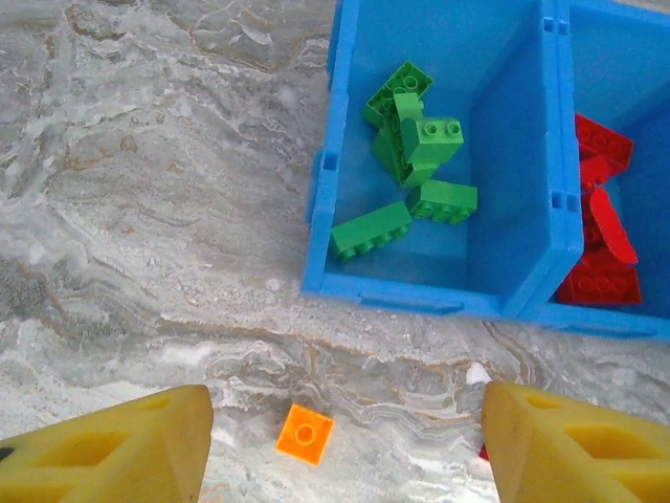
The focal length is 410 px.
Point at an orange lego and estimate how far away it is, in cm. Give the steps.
Location: (306, 432)
Endpoints: (296, 456), (314, 412)
Apparent size = sqrt((314 - 296)^2 + (456 - 412)^2) = 48 px
Actual size ≈ 3.1 cm
Distance from the camera = focal length * actual size / apparent size = 410 * 3.1 / 48 = 26.5 cm
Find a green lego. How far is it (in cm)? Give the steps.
Location: (443, 201)
Endpoints: (408, 196), (476, 207)
Apparent size = sqrt((476 - 408)^2 + (207 - 196)^2) = 69 px
Actual size ≈ 5.5 cm
Distance from the camera = focal length * actual size / apparent size = 410 * 5.5 / 69 = 32.7 cm
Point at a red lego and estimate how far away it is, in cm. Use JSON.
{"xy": [599, 140], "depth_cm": 37.9}
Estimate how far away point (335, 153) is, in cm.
23.8
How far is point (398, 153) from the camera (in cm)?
32.4
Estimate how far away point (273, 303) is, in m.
0.321
